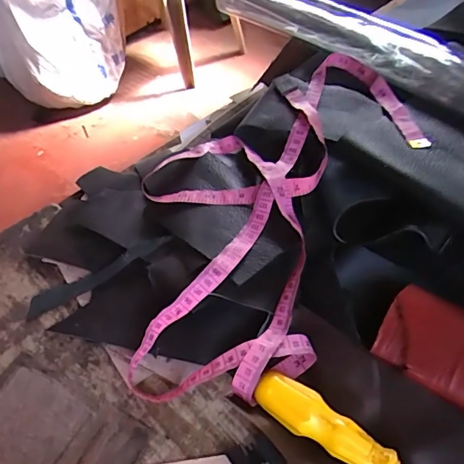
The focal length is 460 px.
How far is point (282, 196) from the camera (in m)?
0.371
